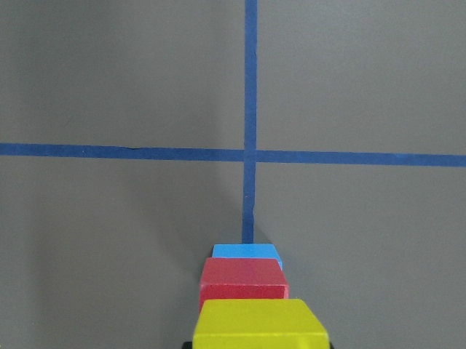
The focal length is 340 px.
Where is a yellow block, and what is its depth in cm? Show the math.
Location: (230, 323)
Opposite edges: (197, 323), (320, 323)
Span in the image = 320 - 197 = 123 px
Physical span ~ 5.2 cm
Distance = focal length * physical span / span in the image = 340 * 5.2 / 123 = 14.4 cm
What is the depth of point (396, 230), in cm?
28.6
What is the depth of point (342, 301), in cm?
28.8
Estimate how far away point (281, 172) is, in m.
0.281
